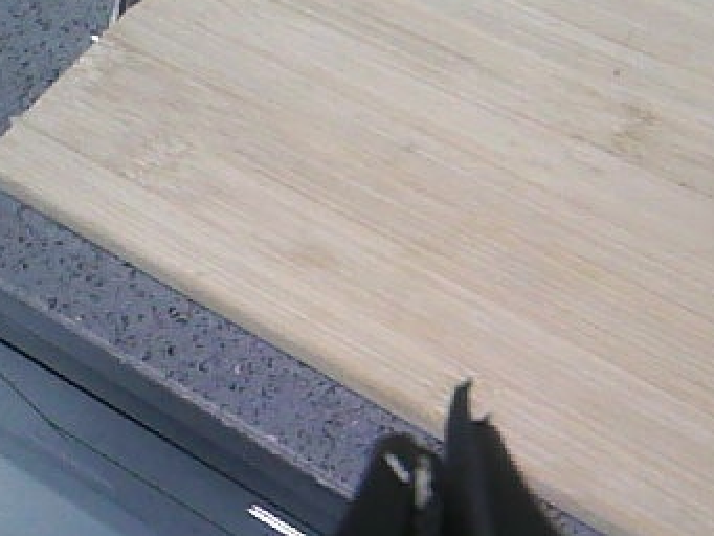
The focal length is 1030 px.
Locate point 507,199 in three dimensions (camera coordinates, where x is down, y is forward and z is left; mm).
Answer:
(-22, 331, -49)

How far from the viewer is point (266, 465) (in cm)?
33.5

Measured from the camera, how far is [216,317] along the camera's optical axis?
0.34 meters

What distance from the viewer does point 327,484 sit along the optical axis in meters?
0.31

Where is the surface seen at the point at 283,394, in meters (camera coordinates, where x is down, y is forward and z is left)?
(0.039, 0.323, 0.023)

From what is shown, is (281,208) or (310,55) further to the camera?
(310,55)

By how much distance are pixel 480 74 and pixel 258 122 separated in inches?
3.12

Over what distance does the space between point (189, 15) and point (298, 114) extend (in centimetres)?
6.3

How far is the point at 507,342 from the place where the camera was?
1.008ft

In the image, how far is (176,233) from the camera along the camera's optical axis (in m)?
0.34

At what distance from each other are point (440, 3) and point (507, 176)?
81mm

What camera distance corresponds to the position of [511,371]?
0.30 meters

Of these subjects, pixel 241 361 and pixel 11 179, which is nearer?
pixel 241 361

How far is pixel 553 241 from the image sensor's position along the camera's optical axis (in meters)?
0.32

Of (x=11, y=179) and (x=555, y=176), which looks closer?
(x=555, y=176)

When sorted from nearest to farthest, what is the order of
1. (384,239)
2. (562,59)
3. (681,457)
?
(681,457) → (384,239) → (562,59)

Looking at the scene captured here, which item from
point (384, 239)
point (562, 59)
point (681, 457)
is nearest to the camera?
point (681, 457)

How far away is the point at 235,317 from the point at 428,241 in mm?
65

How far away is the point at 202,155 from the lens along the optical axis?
0.35m

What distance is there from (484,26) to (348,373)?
140 mm

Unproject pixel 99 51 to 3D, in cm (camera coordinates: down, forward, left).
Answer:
(-7.9, 37.8, 9.3)

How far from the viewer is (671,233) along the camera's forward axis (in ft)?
1.05

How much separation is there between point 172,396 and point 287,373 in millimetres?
38
